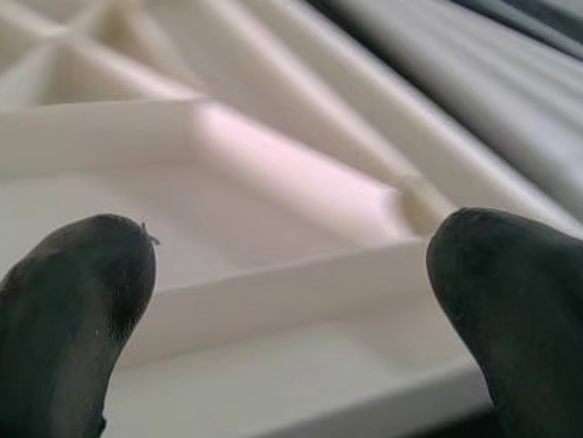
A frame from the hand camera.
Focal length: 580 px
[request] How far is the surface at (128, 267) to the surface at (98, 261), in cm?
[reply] about 0.9 centimeters
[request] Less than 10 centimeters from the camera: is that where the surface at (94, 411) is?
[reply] yes
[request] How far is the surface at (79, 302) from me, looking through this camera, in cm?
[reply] about 7.0 centimeters
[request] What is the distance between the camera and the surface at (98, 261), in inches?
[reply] about 3.1 inches
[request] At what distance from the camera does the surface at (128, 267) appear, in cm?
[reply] about 8.7 centimeters
